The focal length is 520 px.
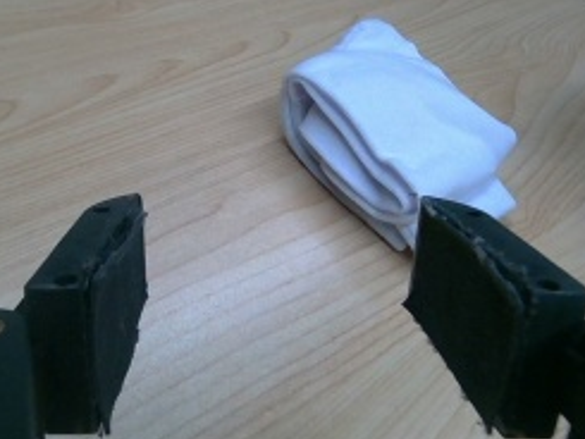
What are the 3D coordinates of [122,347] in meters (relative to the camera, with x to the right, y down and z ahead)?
(-0.027, 0.020, 0.080)

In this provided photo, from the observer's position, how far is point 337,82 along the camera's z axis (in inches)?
8.53

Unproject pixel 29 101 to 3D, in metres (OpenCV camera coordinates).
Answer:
(-0.117, -0.053, 0.215)

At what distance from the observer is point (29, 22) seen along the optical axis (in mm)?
252

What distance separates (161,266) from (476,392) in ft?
0.410

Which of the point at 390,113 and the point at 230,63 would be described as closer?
the point at 390,113

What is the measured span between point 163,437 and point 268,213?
0.097m

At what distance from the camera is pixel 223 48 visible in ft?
0.925

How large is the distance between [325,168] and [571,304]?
0.152 m

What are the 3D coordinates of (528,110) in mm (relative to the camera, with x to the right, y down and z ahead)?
(139, -65, 324)

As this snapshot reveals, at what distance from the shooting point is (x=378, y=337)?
0.625 ft

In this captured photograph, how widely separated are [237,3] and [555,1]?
294 millimetres

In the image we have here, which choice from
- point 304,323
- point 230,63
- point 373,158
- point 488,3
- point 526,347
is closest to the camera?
point 526,347

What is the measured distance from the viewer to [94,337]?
6.8 centimetres

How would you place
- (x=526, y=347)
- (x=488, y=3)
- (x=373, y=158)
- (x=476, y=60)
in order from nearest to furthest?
(x=526, y=347) < (x=373, y=158) < (x=476, y=60) < (x=488, y=3)

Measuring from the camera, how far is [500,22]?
0.400m

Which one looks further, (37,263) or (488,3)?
(488,3)

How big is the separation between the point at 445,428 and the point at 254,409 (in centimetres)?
6.3

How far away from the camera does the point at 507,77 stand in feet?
1.134

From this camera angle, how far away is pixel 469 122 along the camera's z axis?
0.236 m

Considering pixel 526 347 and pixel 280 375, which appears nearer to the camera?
pixel 526 347

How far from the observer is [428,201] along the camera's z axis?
0.098 m

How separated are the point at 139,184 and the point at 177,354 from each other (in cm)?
7.4
